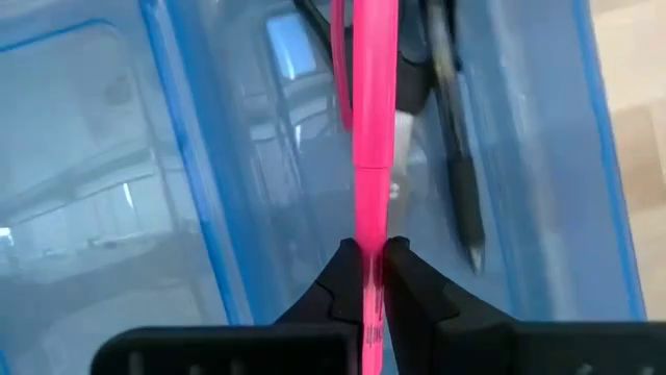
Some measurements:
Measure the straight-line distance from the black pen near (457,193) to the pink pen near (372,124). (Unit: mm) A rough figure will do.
79 millimetres.
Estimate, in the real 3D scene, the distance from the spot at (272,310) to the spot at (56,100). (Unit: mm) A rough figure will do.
139 millimetres.
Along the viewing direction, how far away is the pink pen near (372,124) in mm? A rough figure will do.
92 millimetres.
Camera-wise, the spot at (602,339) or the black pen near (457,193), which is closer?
The spot at (602,339).
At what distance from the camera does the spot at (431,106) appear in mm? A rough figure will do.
153 millimetres.
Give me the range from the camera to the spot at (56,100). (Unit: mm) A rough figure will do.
153 millimetres.
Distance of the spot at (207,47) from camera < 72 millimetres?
No.
